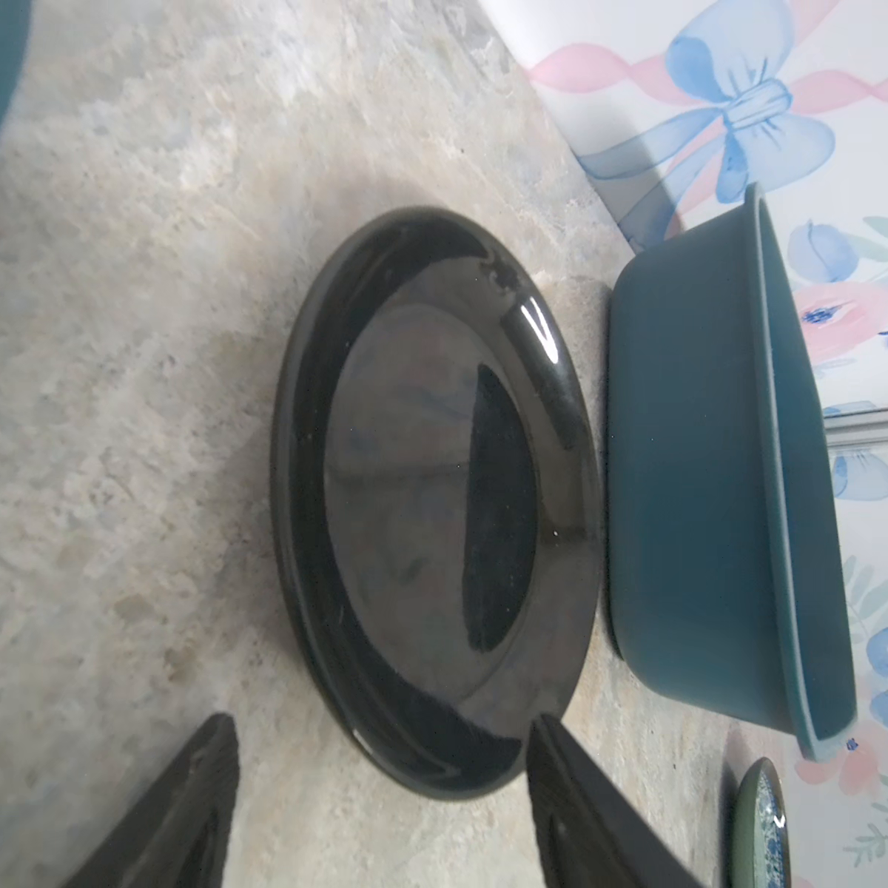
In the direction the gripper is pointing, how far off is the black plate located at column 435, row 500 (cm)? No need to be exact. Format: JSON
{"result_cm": 6}
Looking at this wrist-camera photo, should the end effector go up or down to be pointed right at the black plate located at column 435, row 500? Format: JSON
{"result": "up"}
